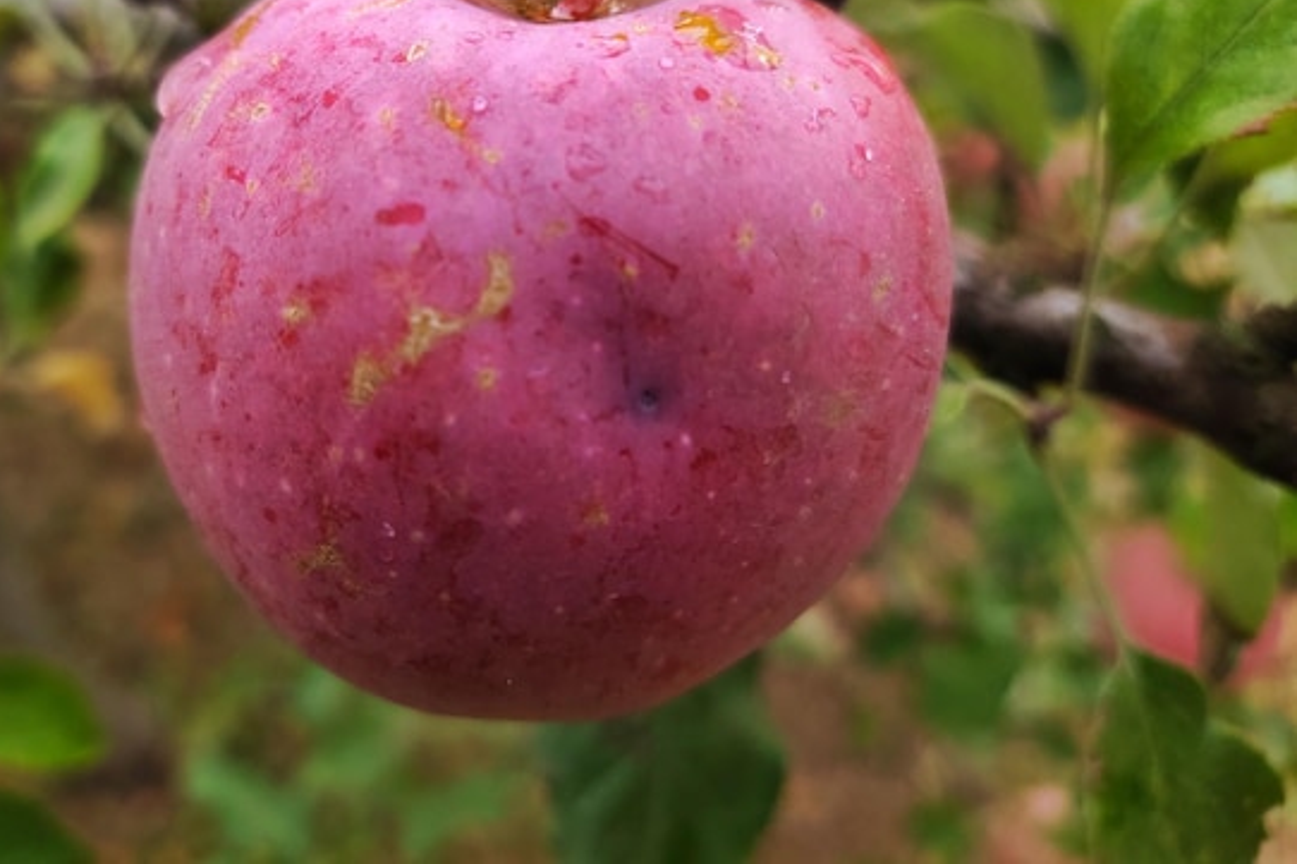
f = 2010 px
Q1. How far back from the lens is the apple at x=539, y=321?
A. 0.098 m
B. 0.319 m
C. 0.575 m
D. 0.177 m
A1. D

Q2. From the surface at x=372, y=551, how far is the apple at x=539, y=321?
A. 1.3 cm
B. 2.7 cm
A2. B

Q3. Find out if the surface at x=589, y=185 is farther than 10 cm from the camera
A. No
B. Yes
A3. B

